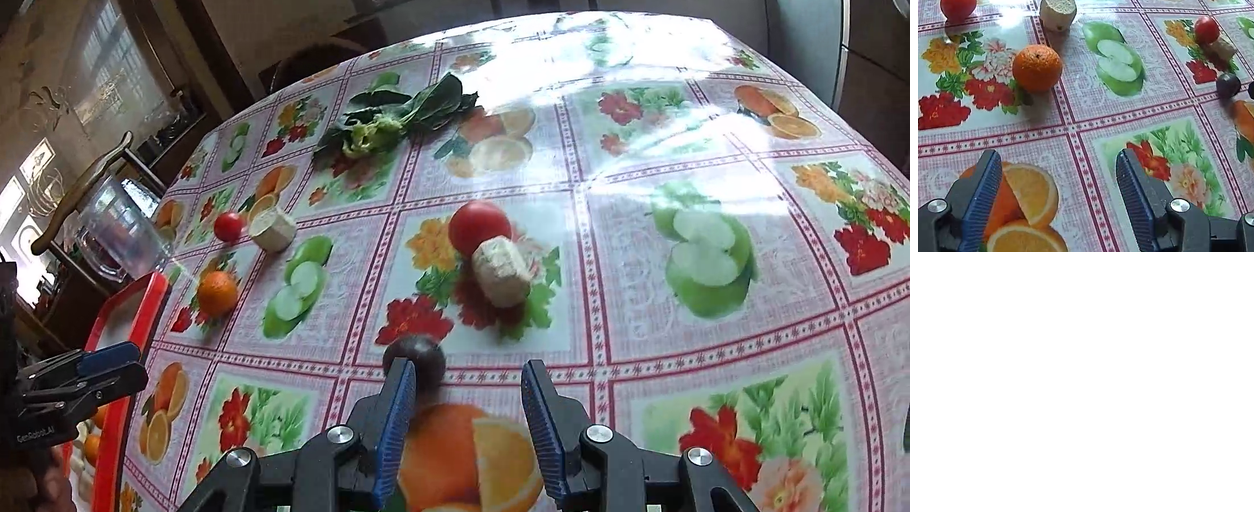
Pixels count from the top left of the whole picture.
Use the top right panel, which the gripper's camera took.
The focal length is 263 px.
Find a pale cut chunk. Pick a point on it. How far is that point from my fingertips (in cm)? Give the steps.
Where the fingertips would meet: pixel (1057, 155), depth ≈ 13.1 cm
Pale cut chunk: pixel (1057, 11), depth ≈ 21.6 cm
Ahead = object depth - fingertip depth = 21.6 - 13.1 = 8.5 cm
Right of the fingertips ≈ 0.0 cm
Down from the fingertips ≈ -9.9 cm
Total distance = √(ahead² + right² + down²) = √(8.5² + 0.0² + (-9.9)²) = 13.0 cm
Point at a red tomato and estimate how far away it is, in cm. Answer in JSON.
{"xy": [958, 3], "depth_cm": 21.6}
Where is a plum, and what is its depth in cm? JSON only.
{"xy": [1229, 85], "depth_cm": 21.9}
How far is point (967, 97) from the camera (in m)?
0.190
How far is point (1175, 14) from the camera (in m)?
0.295
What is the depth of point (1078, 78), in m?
0.216
